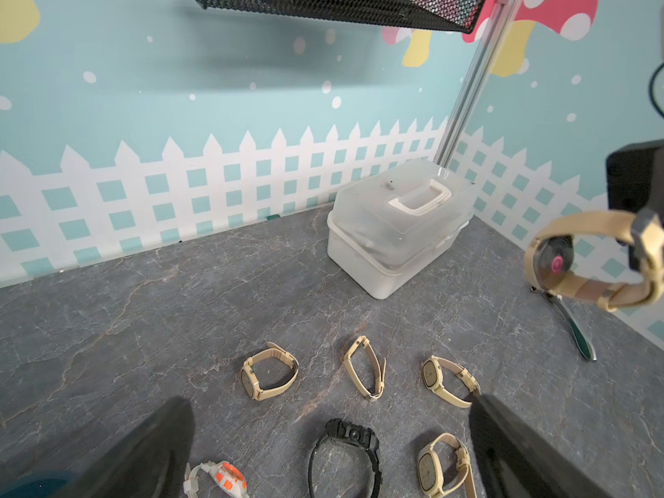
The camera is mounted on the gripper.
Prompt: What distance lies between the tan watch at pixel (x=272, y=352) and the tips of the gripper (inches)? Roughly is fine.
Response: 12 in

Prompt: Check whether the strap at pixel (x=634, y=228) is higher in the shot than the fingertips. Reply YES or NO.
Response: YES

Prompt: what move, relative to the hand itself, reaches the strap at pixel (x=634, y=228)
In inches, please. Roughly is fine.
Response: right by 5 in, then up by 1 in, then forward by 2 in

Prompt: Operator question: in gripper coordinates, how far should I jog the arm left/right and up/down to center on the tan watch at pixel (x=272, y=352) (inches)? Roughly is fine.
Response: left by 3 in, then down by 7 in

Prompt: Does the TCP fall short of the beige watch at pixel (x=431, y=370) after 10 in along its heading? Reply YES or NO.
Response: NO

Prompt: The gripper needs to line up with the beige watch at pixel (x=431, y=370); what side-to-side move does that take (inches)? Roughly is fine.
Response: right by 5 in

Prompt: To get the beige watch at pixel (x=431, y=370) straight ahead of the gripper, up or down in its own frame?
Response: down

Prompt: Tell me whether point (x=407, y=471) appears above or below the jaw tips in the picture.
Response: below

